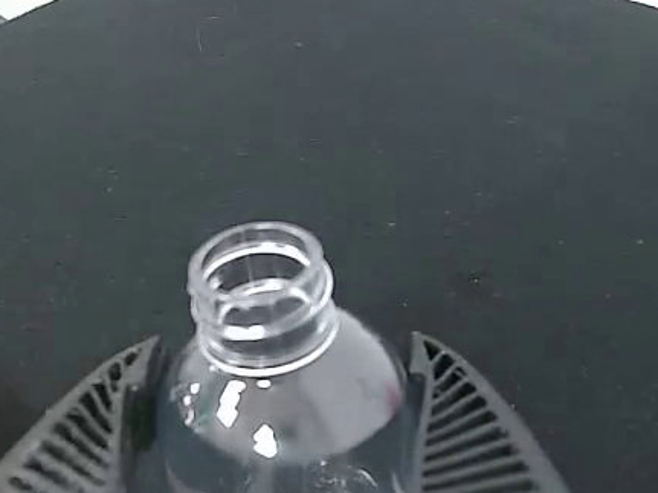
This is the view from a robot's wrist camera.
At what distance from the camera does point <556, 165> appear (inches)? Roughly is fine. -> 10in
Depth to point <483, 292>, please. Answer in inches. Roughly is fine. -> 9in
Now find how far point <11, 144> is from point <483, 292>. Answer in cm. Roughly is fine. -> 21cm
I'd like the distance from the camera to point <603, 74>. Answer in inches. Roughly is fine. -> 12in
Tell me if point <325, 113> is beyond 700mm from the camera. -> no
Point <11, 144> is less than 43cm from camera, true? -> yes
